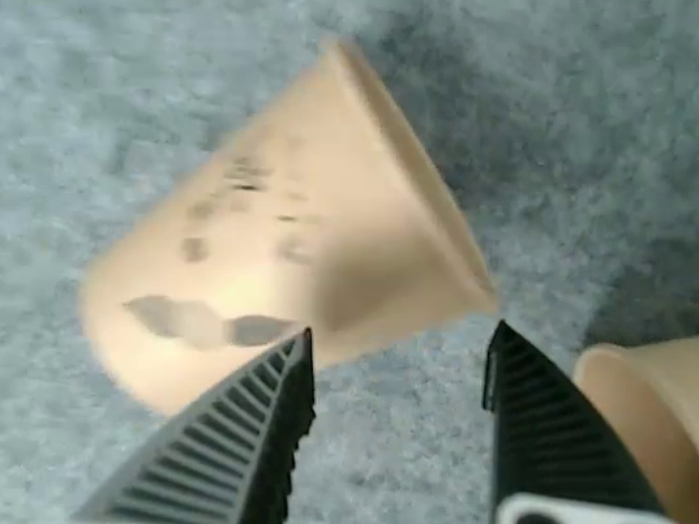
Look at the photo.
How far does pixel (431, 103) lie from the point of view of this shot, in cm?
17.4 cm
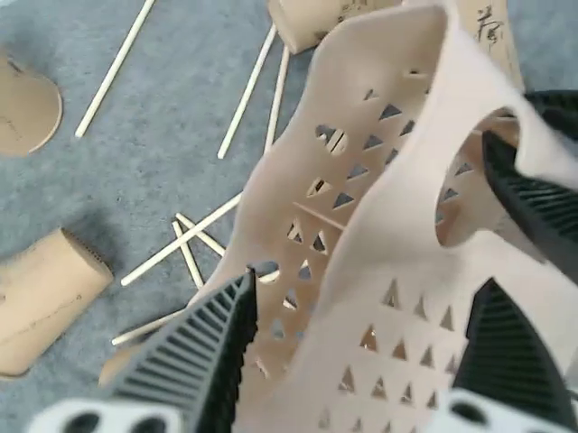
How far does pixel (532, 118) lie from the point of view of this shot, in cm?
14.0 cm
